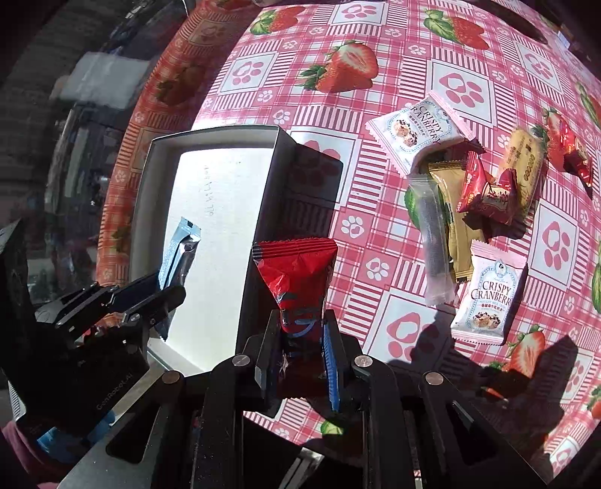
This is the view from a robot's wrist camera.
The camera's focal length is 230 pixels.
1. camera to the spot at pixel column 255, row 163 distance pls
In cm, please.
22.9 centimeters.
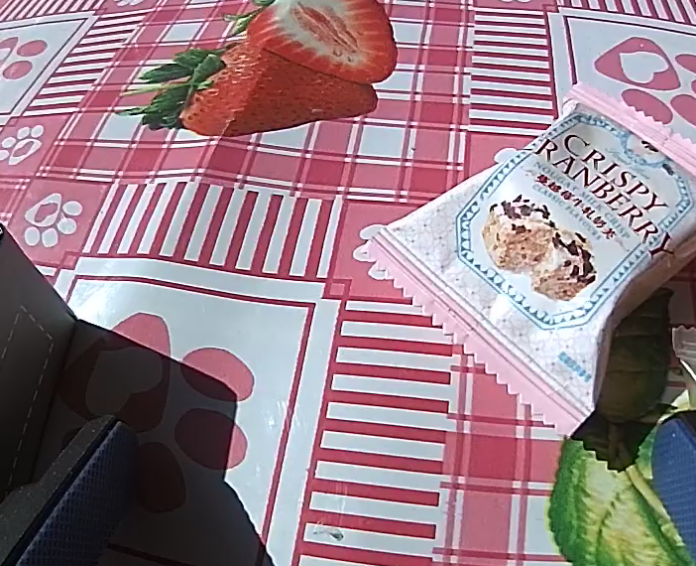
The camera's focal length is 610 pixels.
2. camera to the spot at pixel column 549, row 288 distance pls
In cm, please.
11.4 centimeters.
